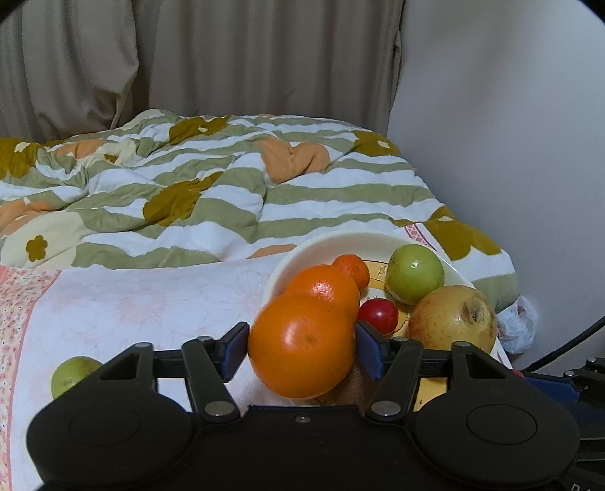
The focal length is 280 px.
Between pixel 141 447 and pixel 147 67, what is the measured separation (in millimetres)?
1305

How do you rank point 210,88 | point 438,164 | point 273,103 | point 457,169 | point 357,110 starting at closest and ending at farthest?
point 457,169 < point 438,164 < point 210,88 < point 273,103 < point 357,110

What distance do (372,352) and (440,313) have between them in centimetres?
9.0

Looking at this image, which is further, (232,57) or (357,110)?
(357,110)

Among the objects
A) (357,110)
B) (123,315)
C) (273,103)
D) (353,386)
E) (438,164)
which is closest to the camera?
(353,386)

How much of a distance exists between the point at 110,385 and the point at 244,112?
1.318 meters

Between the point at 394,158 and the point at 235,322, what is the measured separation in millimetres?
822

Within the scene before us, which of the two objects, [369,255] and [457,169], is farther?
[457,169]

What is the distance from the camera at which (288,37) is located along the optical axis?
2.963 feet

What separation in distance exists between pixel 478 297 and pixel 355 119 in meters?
1.324

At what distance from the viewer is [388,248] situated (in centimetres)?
27.4

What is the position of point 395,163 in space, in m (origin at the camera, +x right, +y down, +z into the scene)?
(0.294, -0.318, 0.823)

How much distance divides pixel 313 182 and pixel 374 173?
0.618ft

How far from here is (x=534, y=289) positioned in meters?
0.564

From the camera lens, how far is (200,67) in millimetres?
939

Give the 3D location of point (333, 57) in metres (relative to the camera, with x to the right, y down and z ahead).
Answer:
(0.138, -0.929, 1.018)

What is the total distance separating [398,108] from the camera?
1.051 meters

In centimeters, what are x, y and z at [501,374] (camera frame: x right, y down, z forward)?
(6.6, 3.7, 7.1)

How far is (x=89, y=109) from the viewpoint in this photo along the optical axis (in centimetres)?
81.1

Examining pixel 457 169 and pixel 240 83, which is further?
pixel 240 83

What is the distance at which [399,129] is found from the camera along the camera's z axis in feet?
3.557

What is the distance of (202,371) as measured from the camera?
0.266 ft

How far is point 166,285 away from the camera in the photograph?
25.0cm
